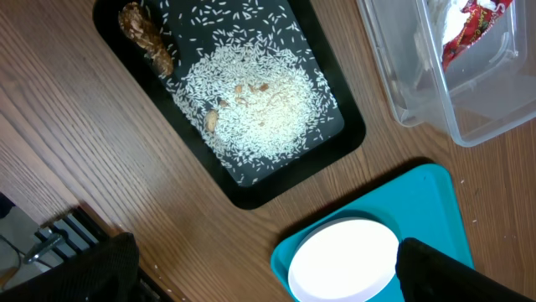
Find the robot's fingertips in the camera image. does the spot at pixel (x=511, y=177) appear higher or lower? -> In the camera image, the spot at pixel (x=511, y=177) appears higher than the robot's fingertips.
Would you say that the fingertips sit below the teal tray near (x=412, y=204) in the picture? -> Yes.
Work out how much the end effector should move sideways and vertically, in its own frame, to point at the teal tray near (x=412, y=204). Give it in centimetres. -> The alignment correction needed for the teal tray near (x=412, y=204) in the tool frame is 22.8 cm to the right and 19.3 cm down.
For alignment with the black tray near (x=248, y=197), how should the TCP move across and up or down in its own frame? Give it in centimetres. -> It's 2.8 cm to the left and 14.3 cm down.
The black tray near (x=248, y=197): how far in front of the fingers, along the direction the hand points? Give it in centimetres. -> Around 23.0 cm forward.
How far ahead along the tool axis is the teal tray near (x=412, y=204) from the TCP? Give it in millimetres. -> I'd say 281 mm.
